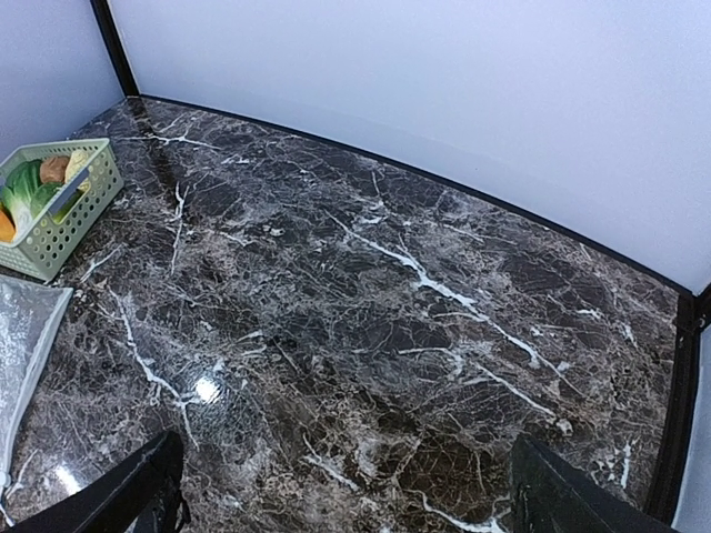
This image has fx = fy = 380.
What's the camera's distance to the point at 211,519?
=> 23.5cm.
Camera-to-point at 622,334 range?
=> 30.5cm.
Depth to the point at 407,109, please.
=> 44.2cm.
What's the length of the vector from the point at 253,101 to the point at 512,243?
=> 46.6cm.
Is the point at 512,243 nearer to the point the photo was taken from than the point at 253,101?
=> Yes.
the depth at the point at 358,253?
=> 39.1cm.
